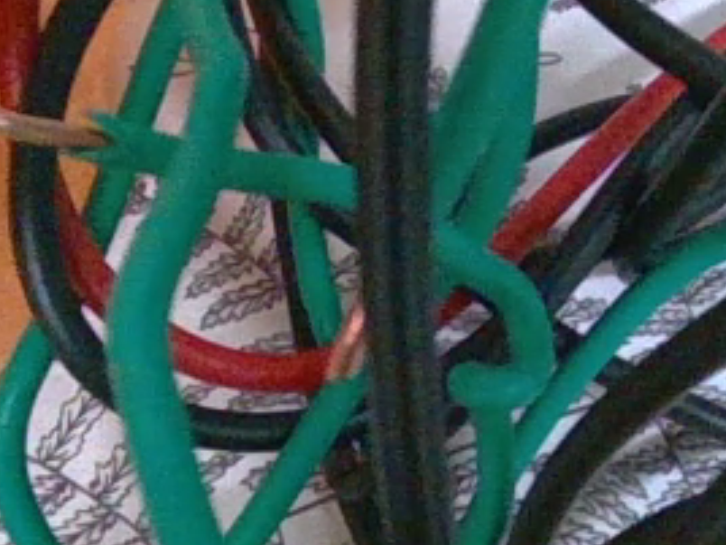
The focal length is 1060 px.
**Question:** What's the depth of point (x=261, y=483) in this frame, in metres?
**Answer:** 0.096 m.

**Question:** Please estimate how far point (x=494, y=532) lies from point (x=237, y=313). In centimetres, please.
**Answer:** 3.7 cm.

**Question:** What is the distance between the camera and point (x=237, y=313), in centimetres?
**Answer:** 11.1 cm.

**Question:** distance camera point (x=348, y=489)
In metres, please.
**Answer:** 0.099 m.

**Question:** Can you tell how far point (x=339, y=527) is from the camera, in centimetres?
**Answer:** 10.2 cm.

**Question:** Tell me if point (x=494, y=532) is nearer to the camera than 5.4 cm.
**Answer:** No.

